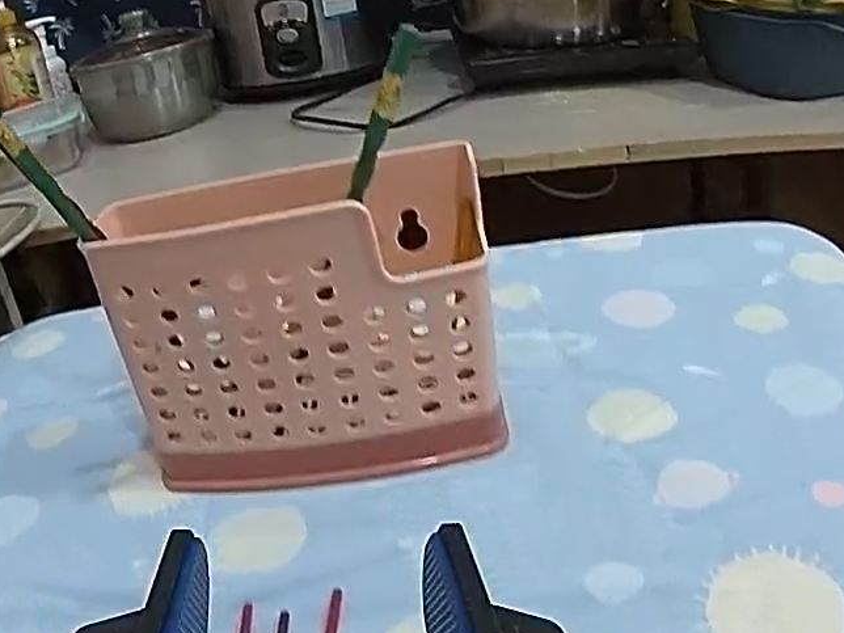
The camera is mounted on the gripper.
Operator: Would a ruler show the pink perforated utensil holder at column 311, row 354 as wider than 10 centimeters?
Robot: Yes
